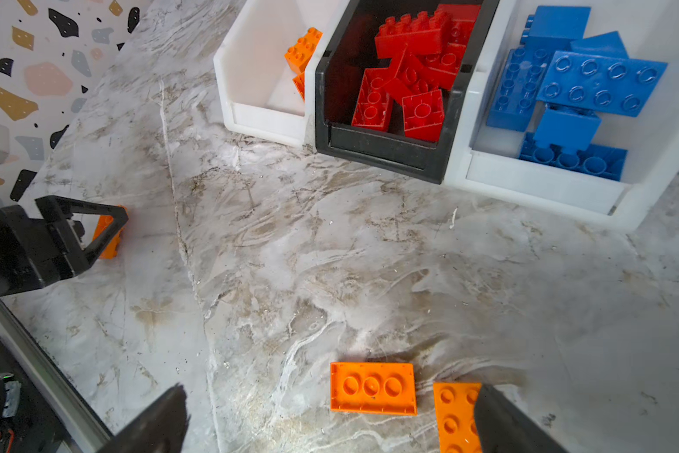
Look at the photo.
Input: If two balls were rolled at equal speed straight from the camera, one to the orange lego at column 370, row 387 and one to the orange brick at column 298, row 56, which object would be hit later, the orange lego at column 370, row 387 or the orange brick at column 298, row 56?
Output: the orange brick
Input: If y coordinates were measured upward from the bottom edge of the photo, which of the orange lego at column 370, row 387 or the orange brick at column 298, row 56 would have the smaller y?
Output: the orange lego
